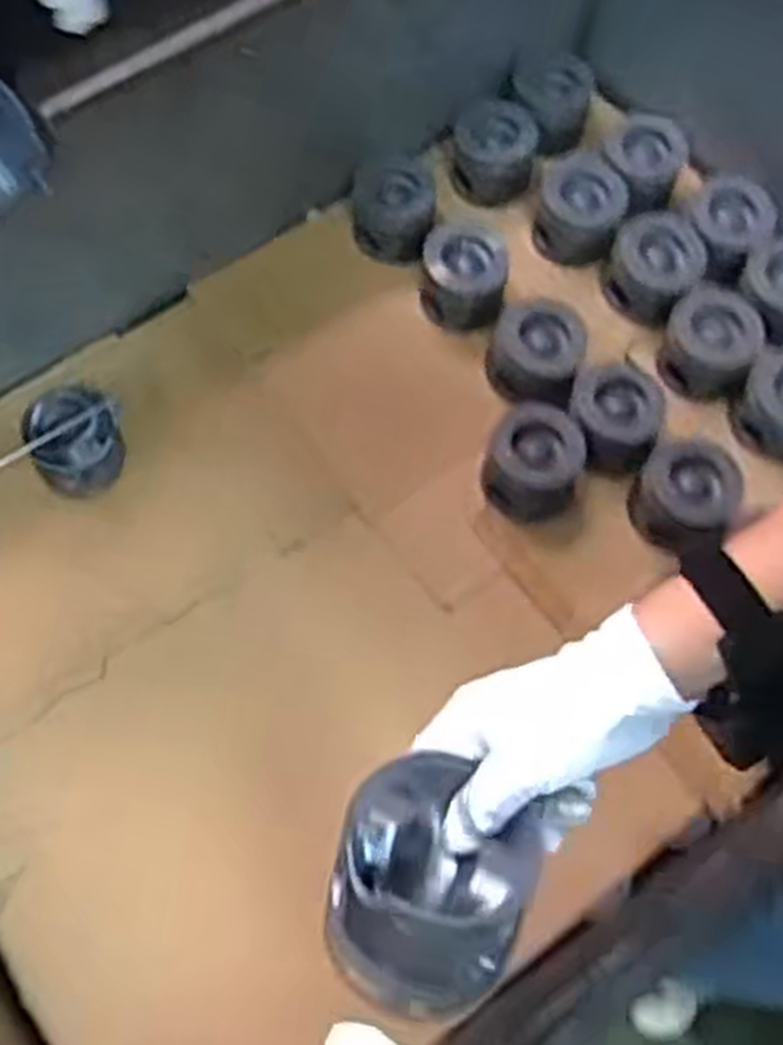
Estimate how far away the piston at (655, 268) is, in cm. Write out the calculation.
Opposite edges: (690, 224), (615, 306)
Physical size ~ 11.6 cm
Size in pixels = sqrt((690 - 615)**2 + (306 - 224)**2) = 111 px
Focal length ~ 1090 px
Depth = focal length * physical size / size in pixels = 1090 * 11.6 / 111 = 113.9 cm
